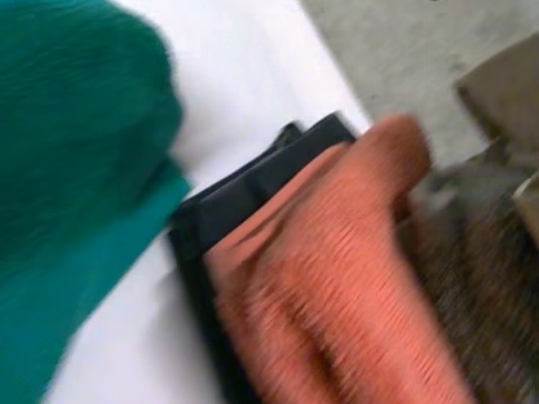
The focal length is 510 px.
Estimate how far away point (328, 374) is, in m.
0.145
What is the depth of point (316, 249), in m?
0.150
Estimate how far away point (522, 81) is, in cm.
16.5
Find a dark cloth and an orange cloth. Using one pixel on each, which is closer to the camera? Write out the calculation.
Dark cloth: at (220, 222), depth ~ 21.1 cm
Orange cloth: at (330, 300), depth ~ 14.0 cm
Comparison: 14.0 < 21.1
Answer: orange cloth
